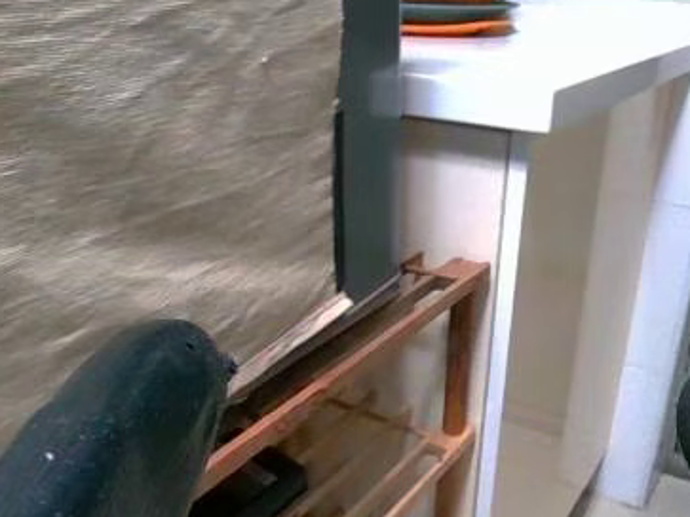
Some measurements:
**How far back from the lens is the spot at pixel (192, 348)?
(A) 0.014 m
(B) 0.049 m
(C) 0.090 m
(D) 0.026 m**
C

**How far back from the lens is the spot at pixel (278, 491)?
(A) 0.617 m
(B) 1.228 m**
A

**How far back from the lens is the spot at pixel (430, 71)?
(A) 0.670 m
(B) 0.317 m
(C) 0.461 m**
A

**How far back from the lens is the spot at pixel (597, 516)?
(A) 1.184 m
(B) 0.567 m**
A

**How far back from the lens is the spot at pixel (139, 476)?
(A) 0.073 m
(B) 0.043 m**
A

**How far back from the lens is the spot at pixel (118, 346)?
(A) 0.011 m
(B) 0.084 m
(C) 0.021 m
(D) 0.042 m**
B

